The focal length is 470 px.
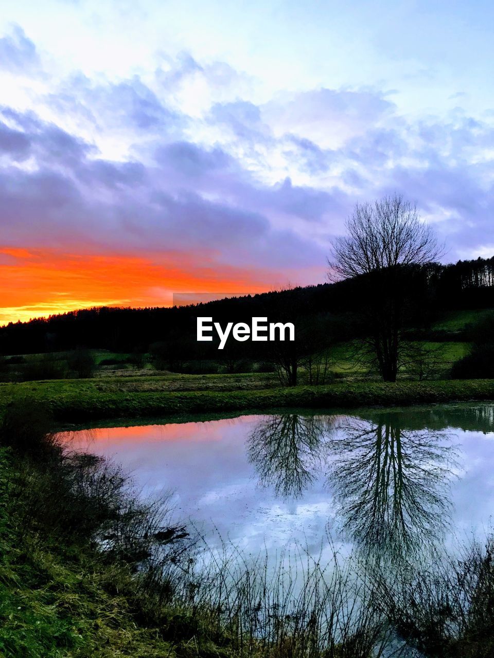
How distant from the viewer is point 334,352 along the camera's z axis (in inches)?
1391

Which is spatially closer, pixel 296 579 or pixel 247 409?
pixel 296 579

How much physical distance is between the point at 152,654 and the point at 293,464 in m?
8.86

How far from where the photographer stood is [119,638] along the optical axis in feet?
13.8

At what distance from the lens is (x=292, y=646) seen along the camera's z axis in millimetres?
4105

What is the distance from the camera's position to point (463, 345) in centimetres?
4484

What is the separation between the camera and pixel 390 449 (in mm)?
13977

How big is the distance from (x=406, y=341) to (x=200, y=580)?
75.2 ft

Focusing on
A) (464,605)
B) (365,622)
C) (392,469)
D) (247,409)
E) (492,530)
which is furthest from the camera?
(247,409)

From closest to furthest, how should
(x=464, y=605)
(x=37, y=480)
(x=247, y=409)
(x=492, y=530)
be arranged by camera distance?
1. (x=464, y=605)
2. (x=492, y=530)
3. (x=37, y=480)
4. (x=247, y=409)

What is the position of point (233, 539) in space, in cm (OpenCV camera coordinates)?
(-21, 332, 741)

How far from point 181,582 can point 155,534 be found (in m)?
1.65

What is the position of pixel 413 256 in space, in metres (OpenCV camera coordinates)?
(9.23, -4.03, 25.97)

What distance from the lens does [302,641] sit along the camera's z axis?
3.93m

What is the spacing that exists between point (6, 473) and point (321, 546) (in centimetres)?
587

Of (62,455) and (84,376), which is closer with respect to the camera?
(62,455)

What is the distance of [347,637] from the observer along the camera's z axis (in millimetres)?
4320

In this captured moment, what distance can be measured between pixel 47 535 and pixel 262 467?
653 cm

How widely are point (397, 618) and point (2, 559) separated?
4.27m

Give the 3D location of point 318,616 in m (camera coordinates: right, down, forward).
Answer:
(0.75, 3.01, 4.91)

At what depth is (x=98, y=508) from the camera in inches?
327

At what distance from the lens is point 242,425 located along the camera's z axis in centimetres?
1834

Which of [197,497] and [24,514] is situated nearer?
[24,514]
